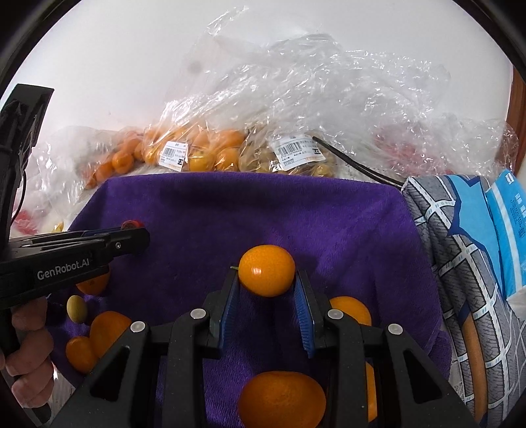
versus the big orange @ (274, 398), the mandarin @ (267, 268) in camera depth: farther
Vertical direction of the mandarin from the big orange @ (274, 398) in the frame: up
